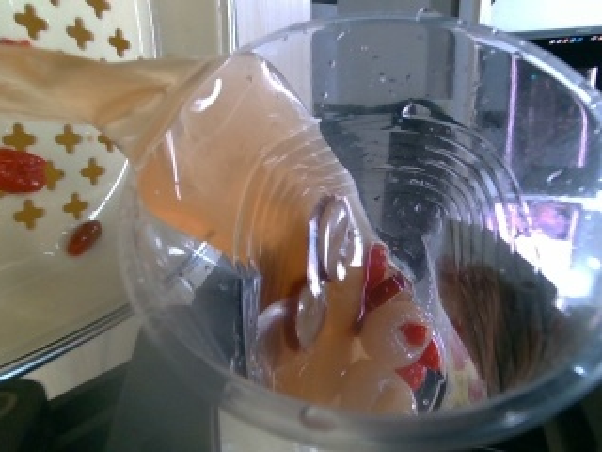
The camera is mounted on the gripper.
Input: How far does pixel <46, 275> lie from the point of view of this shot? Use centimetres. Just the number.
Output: 11.3
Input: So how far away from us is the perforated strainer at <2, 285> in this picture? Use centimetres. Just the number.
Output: 10.6
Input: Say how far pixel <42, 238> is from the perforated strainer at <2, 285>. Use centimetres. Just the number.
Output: 1.5
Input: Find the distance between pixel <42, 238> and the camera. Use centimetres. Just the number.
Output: 11.5
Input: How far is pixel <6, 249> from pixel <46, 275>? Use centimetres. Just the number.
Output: 1.1
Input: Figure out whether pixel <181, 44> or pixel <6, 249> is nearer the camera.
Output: pixel <6, 249>
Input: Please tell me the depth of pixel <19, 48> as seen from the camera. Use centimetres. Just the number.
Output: 10.3
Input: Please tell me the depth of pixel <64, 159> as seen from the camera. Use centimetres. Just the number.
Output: 11.7
